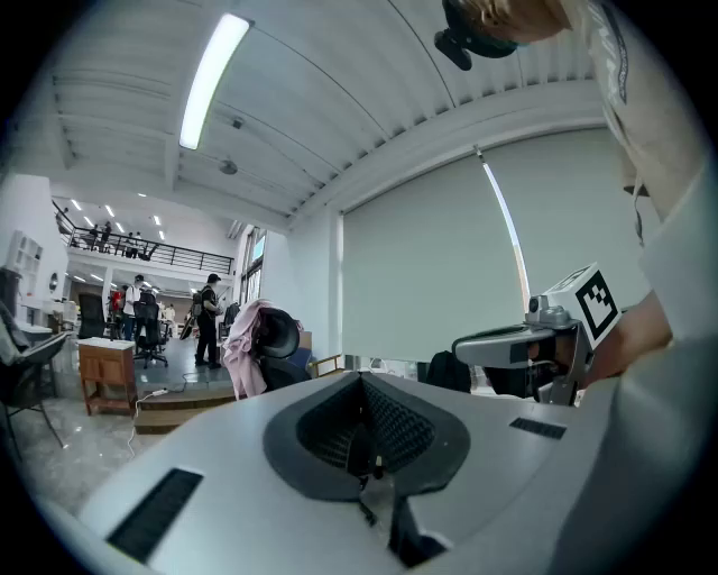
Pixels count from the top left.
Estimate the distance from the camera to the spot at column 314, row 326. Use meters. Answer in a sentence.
The scene depth at the spot at column 314, row 326 is 2.04m.
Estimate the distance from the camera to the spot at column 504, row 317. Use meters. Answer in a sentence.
The scene depth at the spot at column 504, row 317 is 1.00m.
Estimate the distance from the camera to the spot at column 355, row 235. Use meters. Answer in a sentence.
The scene depth at the spot at column 355, row 235 is 2.06m.
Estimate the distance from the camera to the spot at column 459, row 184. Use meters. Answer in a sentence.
The scene depth at the spot at column 459, row 184 is 1.29m.
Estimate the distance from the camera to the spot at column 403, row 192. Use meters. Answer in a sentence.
The scene depth at the spot at column 403, row 192 is 1.68m.
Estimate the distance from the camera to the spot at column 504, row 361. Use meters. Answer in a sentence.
The scene depth at the spot at column 504, row 361 is 0.13m.
